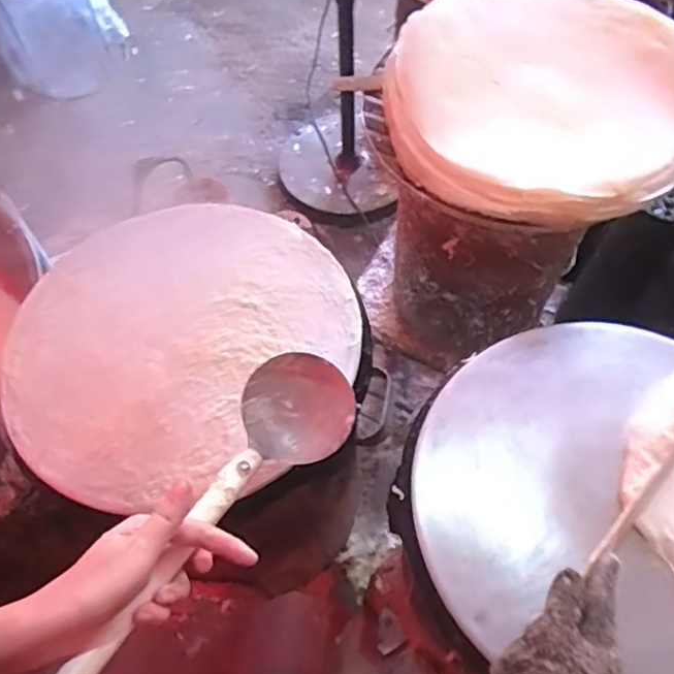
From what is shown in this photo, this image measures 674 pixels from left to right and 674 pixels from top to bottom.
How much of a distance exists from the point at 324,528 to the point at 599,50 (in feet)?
2.391

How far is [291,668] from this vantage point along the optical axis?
3.988 feet

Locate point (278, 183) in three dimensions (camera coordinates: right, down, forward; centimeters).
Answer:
(-17.0, -44.5, 182.9)

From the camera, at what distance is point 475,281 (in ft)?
2.908

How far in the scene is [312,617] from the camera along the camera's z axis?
1261 millimetres

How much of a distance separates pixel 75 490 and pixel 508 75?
708 mm

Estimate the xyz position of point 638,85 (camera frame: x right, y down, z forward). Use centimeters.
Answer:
(37.7, -31.4, 78.2)

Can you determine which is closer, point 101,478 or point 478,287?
point 101,478

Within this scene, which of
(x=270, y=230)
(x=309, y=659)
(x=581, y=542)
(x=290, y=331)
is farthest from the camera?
(x=309, y=659)

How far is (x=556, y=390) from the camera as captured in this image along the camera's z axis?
2.042 ft

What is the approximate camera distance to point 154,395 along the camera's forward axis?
63.3cm

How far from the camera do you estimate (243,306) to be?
678mm

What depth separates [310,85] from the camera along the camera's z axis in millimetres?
2047

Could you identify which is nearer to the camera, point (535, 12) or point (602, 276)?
point (535, 12)

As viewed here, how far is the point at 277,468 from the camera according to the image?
0.583 m

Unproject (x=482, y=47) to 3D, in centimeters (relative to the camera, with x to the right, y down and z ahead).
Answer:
(18.8, -37.2, 81.3)

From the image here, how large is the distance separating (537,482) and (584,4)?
63.7 centimetres

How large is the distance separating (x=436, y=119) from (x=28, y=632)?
66.6 cm

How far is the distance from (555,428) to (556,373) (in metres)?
0.063

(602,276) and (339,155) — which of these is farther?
(339,155)

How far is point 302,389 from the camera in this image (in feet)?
1.774

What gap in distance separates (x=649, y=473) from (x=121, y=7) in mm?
2490

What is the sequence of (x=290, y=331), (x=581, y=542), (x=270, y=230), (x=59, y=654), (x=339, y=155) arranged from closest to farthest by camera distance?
(x=59, y=654)
(x=581, y=542)
(x=290, y=331)
(x=270, y=230)
(x=339, y=155)
